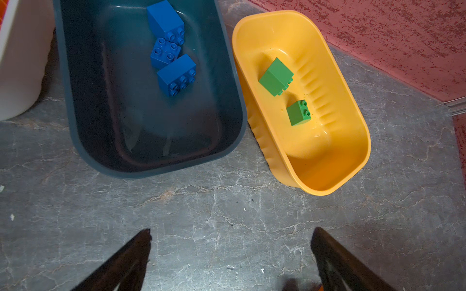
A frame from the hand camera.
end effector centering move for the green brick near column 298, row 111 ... Right: 4 in / up: 1 in
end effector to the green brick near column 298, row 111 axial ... 8 in
